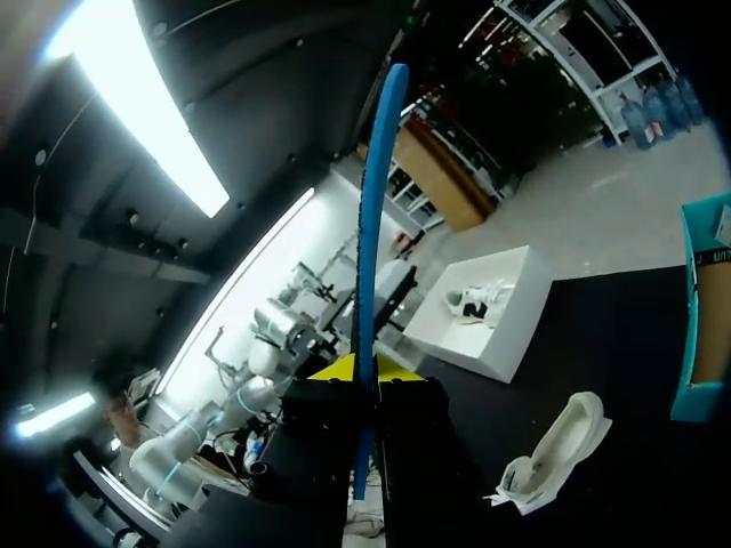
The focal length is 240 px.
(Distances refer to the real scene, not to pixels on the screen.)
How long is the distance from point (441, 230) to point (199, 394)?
605.1 cm

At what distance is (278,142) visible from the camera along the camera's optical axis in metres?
3.656

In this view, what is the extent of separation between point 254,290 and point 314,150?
129.79 inches

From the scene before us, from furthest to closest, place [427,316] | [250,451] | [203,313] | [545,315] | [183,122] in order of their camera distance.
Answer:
[203,313], [250,451], [183,122], [427,316], [545,315]

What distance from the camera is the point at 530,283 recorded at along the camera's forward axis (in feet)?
1.551

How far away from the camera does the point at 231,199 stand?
3735 mm

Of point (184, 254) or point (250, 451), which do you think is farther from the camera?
point (184, 254)

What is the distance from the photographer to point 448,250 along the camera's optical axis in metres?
3.485

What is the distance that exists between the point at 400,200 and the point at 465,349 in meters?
4.703

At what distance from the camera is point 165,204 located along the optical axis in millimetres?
2221

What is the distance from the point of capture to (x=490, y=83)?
9.331 ft

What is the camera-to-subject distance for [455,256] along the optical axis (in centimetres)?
314.5

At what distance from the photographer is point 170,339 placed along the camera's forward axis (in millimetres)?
3753

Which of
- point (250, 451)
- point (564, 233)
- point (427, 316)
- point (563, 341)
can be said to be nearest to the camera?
point (563, 341)

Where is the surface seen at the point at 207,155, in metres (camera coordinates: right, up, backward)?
(-2.074, 1.473, -2.413)

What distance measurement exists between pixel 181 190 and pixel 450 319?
195.6 cm

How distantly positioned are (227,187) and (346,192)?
244.8 centimetres

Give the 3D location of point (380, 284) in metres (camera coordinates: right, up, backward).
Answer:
(0.107, -0.118, -1.737)

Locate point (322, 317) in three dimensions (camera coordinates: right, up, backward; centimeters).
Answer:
(-63.7, -72.7, -346.8)

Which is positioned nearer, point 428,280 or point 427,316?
point 427,316

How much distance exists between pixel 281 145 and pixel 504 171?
12.390ft

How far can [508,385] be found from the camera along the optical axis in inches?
17.08

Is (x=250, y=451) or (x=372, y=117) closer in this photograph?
(x=250, y=451)
